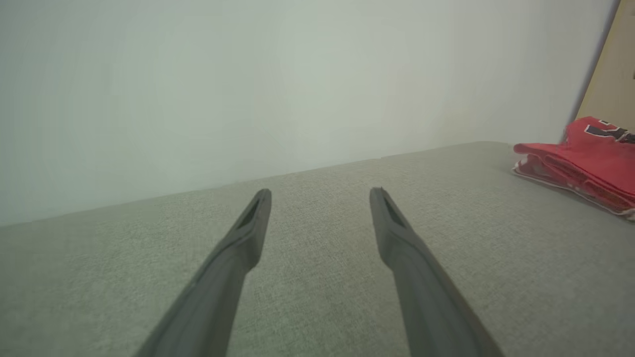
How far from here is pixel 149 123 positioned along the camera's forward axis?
0.38 meters

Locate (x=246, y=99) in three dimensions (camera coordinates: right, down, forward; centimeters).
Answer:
(-13.2, -16.3, 43.7)

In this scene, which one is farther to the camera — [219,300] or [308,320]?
[308,320]

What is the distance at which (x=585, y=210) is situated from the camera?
22.7cm

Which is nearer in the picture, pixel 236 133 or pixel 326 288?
pixel 326 288

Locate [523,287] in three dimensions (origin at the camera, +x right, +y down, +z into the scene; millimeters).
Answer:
(130, 63, 147)

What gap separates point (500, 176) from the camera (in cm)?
30.8

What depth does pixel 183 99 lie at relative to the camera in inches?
15.37

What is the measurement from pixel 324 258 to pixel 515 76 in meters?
0.86

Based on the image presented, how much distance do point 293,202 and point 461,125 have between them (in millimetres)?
619

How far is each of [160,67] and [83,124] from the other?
0.14m

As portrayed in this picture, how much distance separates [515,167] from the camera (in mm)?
330

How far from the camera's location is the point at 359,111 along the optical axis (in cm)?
55.3

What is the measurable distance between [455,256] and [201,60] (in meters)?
0.44

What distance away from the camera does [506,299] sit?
0.14m

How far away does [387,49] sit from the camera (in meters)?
0.52

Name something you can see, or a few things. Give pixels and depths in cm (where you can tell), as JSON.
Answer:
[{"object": "garment", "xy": [585, 158]}, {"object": "bare grey worktop", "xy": [298, 297], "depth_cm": 14.1}, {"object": "plain white wall", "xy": [247, 74], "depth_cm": 42.0}]

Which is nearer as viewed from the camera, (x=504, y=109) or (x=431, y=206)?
(x=431, y=206)
